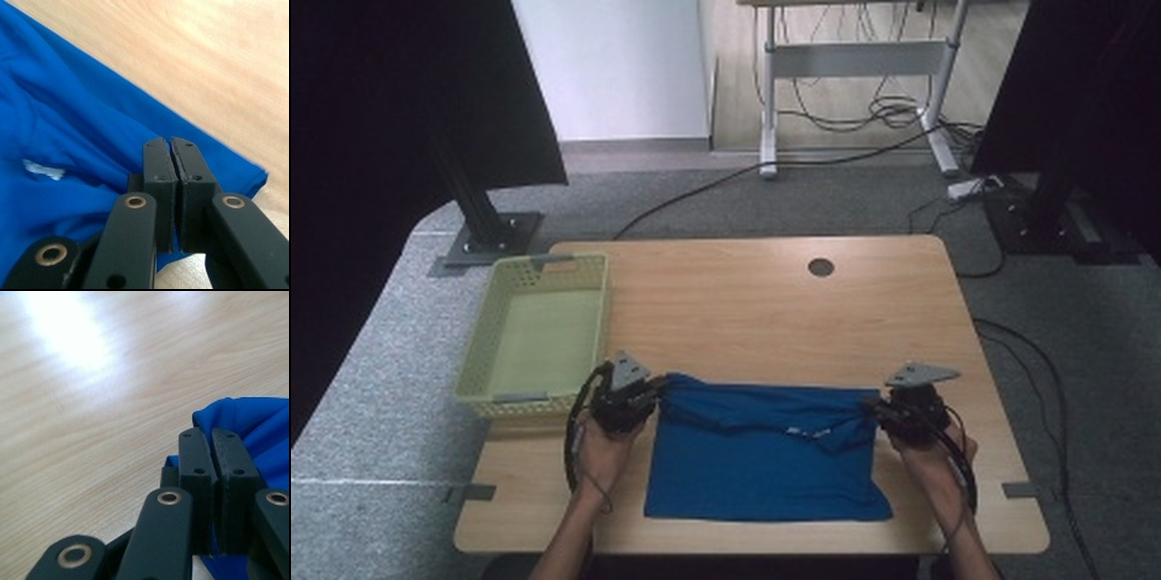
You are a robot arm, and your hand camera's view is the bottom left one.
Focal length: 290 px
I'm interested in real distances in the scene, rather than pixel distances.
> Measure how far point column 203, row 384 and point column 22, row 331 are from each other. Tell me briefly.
About 20.6 centimetres, straight-line.
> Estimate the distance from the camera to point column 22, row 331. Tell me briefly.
Depth: 32.1 centimetres.
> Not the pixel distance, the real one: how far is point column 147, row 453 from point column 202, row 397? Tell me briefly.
Approximately 6.4 centimetres.
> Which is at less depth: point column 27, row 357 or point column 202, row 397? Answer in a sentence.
Point column 202, row 397 sits closer.
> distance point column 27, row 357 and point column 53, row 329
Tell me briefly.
Estimated: 4.8 centimetres.
